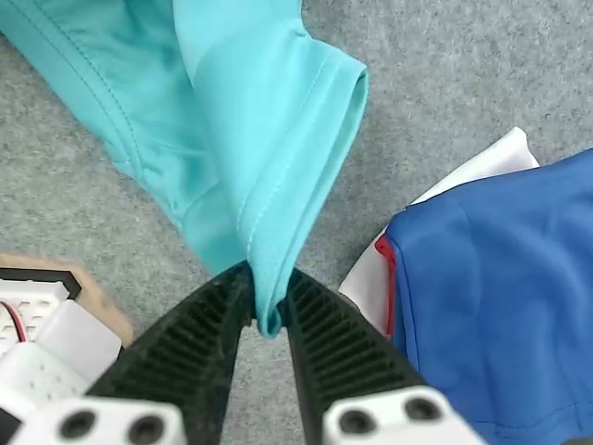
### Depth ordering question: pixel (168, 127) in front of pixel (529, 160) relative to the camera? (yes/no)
yes

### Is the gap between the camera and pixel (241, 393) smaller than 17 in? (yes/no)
yes

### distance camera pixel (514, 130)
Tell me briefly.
In this image, the depth of pixel (514, 130) is roughly 10.4 in.

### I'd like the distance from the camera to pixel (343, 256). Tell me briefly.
Looking through the camera, pixel (343, 256) is about 10.6 in away.

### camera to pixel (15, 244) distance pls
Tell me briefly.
From the viewpoint of this photo, pixel (15, 244) is 9.2 in away.

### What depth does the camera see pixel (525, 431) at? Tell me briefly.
Looking through the camera, pixel (525, 431) is about 9.2 in away.

